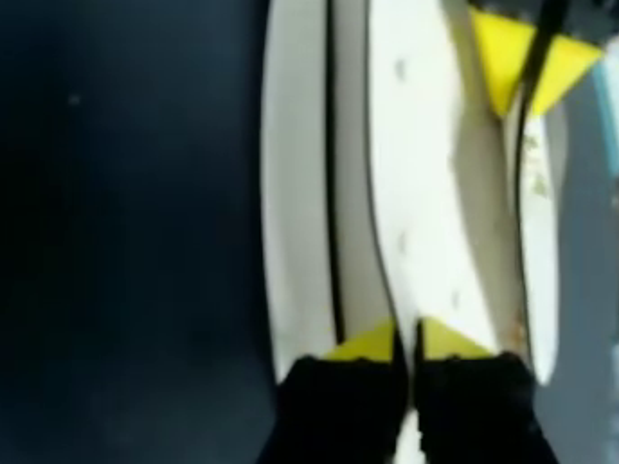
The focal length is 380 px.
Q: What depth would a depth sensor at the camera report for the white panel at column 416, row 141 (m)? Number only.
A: 0.106
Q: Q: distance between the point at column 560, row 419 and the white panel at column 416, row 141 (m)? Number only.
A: 0.349
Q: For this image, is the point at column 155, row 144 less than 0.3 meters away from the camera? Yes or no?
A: yes
